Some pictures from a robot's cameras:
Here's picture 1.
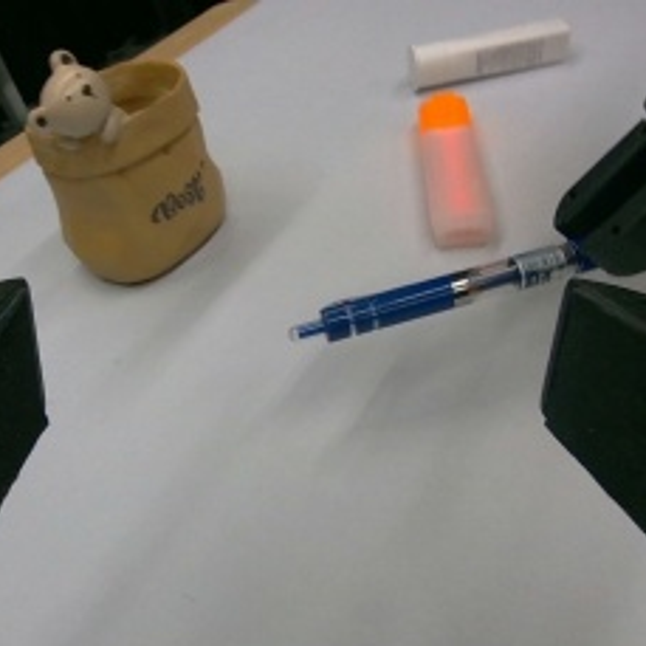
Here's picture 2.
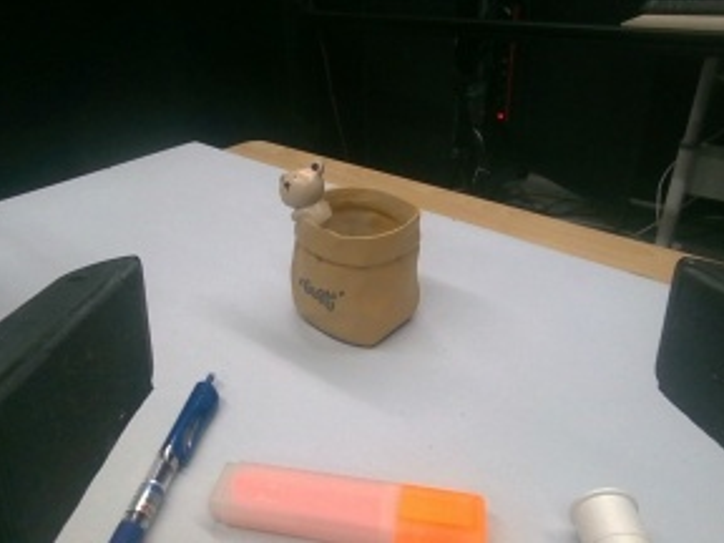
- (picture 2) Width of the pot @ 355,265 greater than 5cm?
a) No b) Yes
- b
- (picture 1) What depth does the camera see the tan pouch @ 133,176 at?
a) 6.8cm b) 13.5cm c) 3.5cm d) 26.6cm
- d
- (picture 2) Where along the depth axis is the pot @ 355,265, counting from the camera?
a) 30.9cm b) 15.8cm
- a
